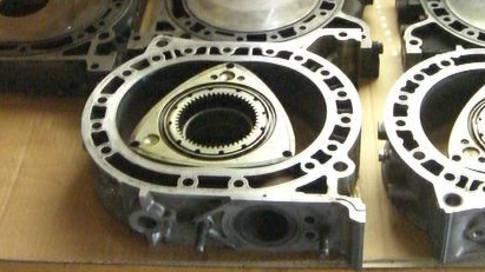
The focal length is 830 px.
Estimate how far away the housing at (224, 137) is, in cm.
96.9
